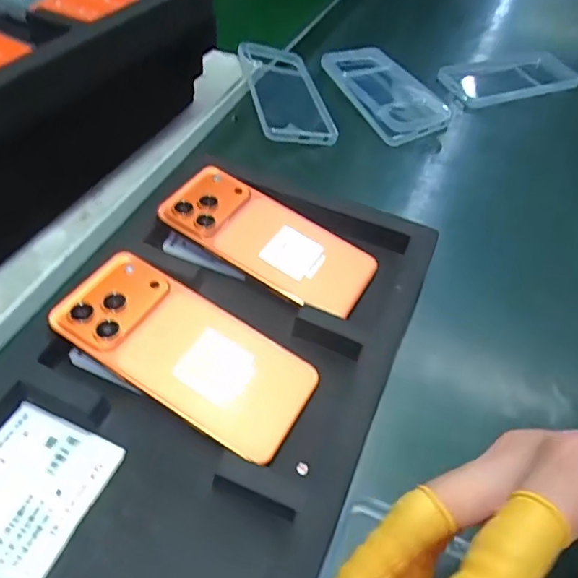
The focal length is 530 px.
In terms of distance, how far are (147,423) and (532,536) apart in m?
0.22

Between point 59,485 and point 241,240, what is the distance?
0.20 m

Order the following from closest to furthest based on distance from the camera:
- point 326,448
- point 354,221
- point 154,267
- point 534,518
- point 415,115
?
point 534,518 < point 326,448 < point 154,267 < point 354,221 < point 415,115

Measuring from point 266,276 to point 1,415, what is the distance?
190mm

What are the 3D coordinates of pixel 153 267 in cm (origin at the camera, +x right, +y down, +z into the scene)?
(-9.5, -1.5, 37.3)

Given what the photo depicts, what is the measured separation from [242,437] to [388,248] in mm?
202

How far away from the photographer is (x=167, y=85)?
0.50 meters

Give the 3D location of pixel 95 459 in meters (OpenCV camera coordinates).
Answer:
(-0.112, 0.099, 0.307)

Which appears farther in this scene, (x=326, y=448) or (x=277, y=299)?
(x=277, y=299)

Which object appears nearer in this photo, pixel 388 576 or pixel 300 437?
pixel 388 576

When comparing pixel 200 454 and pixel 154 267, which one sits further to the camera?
pixel 154 267

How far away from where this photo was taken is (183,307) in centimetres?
35.6

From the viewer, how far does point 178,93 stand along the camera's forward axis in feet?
1.69

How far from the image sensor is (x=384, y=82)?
2.148 feet

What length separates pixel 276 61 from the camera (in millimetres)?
637

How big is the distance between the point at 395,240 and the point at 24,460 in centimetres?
30.1

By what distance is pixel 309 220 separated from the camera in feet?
1.42

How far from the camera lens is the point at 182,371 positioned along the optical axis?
1.075ft

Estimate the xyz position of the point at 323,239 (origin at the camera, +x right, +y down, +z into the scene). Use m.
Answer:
(0.027, -0.039, 0.425)

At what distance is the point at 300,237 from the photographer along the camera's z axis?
0.42 m

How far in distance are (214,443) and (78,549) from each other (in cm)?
8.7

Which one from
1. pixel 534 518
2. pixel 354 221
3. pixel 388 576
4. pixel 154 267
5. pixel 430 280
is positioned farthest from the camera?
pixel 430 280

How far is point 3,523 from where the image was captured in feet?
0.92
